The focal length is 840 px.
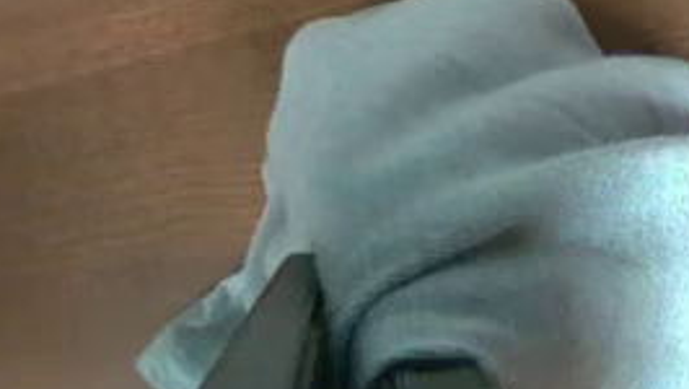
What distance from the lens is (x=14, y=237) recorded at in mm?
493

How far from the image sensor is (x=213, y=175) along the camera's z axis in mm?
439

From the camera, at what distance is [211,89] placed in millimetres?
436

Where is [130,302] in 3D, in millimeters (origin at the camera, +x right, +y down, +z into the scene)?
(-116, 57, 464)

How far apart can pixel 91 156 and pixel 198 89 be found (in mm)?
78

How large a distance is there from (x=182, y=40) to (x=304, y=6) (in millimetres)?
73

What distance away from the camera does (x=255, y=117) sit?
16.81 inches

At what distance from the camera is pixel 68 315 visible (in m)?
0.48

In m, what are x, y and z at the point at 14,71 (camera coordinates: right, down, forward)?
(-0.194, -0.072, 0.487)

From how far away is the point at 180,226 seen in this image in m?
0.45

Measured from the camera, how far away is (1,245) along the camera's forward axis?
19.58 inches

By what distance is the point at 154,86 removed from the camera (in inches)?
17.70

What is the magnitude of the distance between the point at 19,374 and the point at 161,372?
105mm
